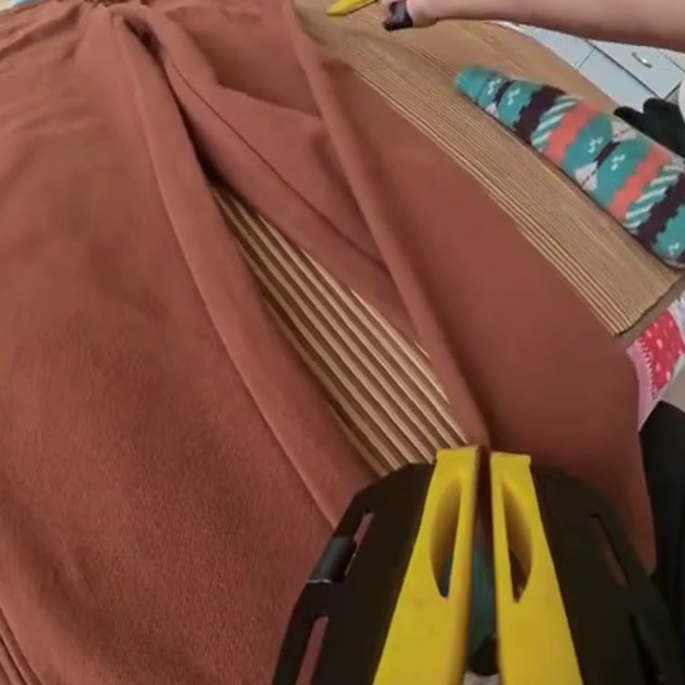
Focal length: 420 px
how far the spot at pixel (522, 203) from the spot at pixel (527, 111)
Report lengths in centimetres. 18.6cm.
I want to know how far the spot at pixel (369, 369) is from the camera. Report lengths in centimetres. 19.3cm.
The spot at pixel (579, 548) is how far from the camera (centimetres)? 6.9cm.
Tell me the distance from the viewpoint to the spot at pixel (329, 357). Report lengths in centimetres. 19.3cm.
Could you check if the spot at pixel (491, 135) is closer to the camera than 20cm? Return a boolean. False
Find the depth of the spot at pixel (522, 203). Report lengths in centimetres. 35.4cm.
What distance is the spot at pixel (373, 416) from the camera at (centimetres)? 17.9cm.
Are the camera and the spot at pixel (527, 111) separated by more than 20cm? Return a boolean. True
